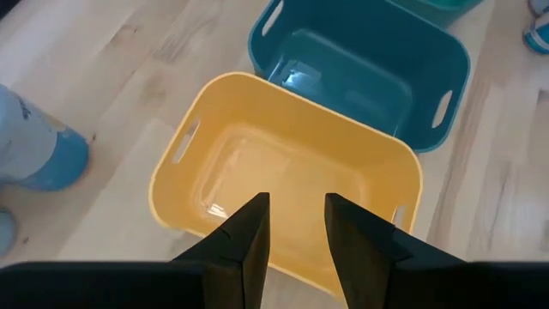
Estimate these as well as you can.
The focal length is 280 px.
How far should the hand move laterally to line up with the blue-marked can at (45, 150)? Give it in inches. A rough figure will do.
Approximately 8 inches left.
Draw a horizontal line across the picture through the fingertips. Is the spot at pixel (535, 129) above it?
Yes.
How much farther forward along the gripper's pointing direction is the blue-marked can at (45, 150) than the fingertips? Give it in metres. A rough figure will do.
The blue-marked can at (45, 150) is 0.11 metres ahead.
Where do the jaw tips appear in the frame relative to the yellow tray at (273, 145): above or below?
In the frame, the jaw tips are below the yellow tray at (273, 145).
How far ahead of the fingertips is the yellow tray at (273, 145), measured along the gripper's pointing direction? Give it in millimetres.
Estimated 200 millimetres.
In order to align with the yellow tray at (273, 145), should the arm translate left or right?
From what I can see, left.
